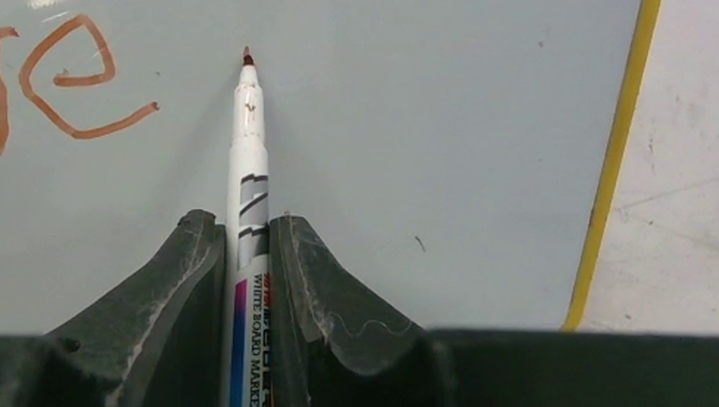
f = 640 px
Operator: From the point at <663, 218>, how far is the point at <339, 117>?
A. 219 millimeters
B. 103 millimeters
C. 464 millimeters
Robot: A.
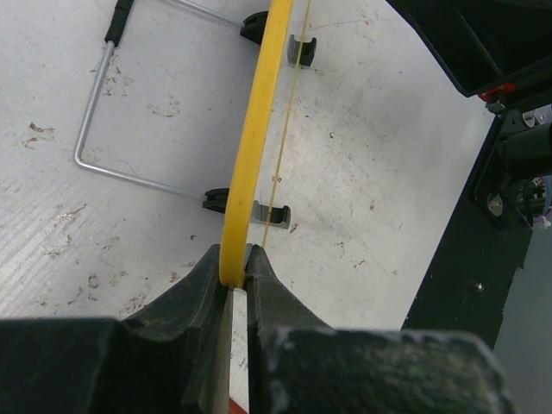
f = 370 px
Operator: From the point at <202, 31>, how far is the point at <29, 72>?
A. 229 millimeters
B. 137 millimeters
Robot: B.
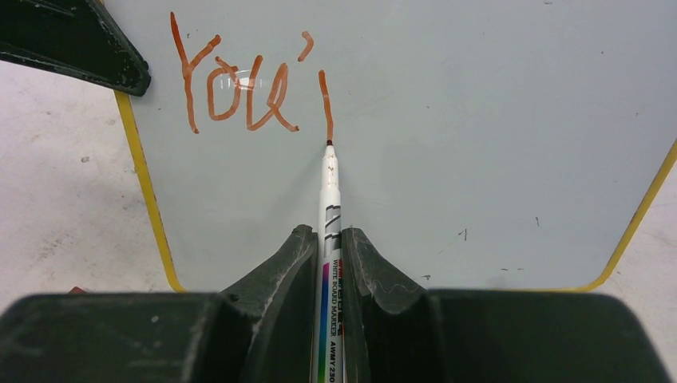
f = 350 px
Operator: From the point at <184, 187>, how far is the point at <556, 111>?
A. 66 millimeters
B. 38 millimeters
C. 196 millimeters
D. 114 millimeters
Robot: C.
